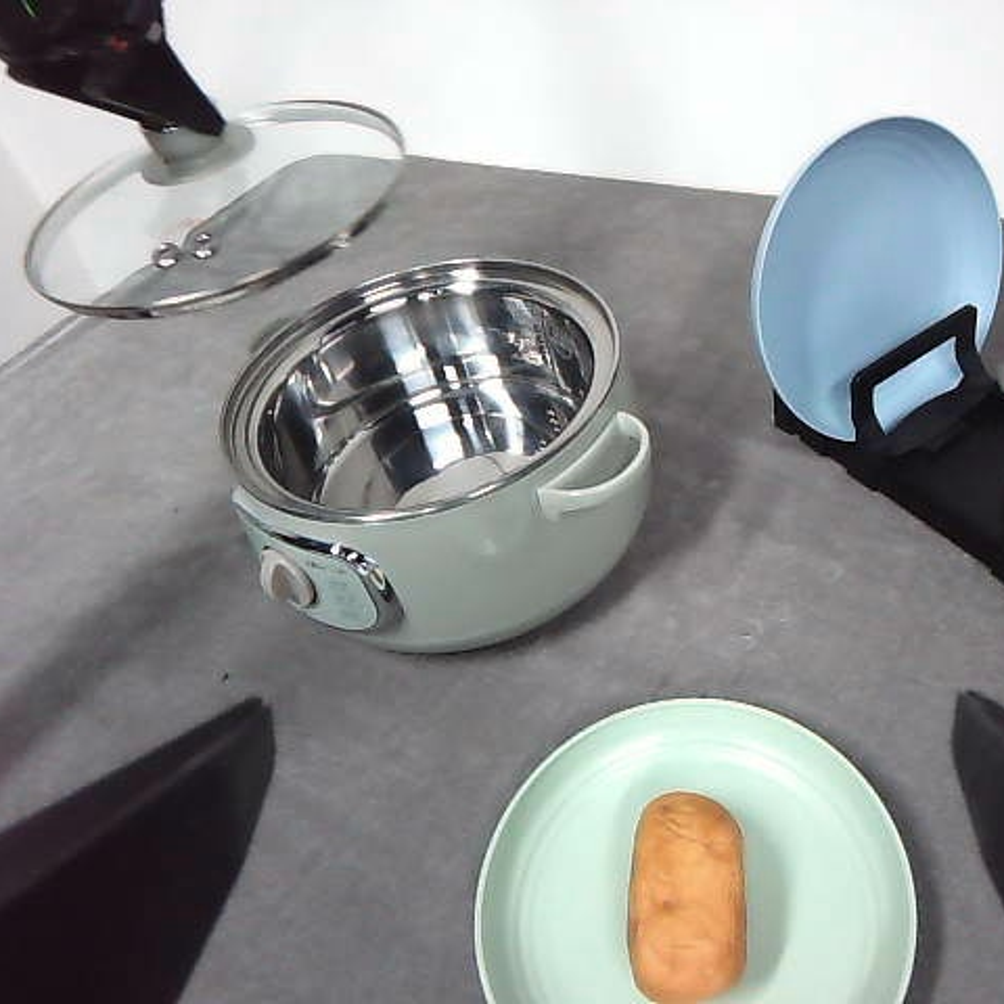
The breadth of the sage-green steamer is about 221 mm.
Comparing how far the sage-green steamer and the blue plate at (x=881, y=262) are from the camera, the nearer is the sage-green steamer.
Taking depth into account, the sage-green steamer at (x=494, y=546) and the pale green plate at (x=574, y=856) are 161 mm apart.
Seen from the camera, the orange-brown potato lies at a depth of 405 mm.
